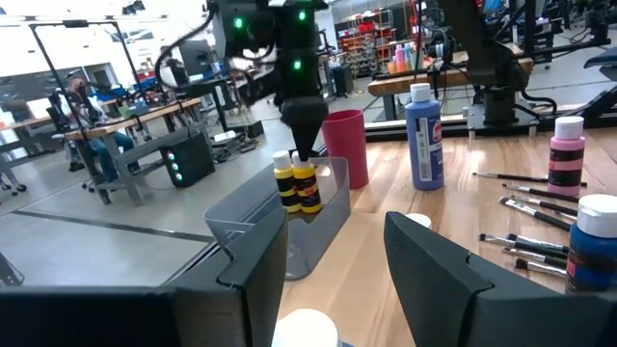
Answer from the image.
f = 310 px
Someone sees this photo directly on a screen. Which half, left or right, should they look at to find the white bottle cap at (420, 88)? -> Right
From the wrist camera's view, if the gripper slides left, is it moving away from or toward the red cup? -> Away from
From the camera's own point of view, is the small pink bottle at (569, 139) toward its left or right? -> Right
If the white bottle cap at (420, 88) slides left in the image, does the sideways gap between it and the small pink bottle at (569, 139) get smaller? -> No
